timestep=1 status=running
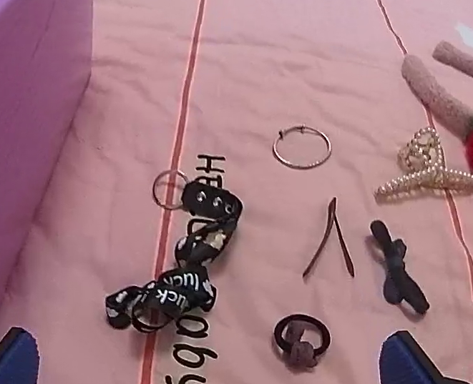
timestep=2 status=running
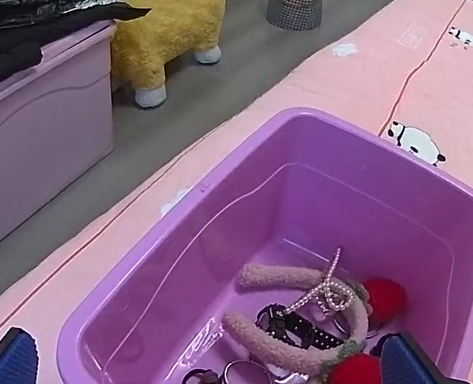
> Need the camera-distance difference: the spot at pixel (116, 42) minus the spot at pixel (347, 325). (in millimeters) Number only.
870
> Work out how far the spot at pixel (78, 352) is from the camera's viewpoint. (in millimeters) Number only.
252
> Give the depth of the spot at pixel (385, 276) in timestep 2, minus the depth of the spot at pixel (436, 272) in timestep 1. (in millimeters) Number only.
193
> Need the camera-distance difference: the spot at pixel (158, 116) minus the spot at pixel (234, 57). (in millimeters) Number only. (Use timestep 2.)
-308
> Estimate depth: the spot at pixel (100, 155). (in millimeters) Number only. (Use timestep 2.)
1333
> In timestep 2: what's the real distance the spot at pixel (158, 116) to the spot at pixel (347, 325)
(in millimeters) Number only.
1193
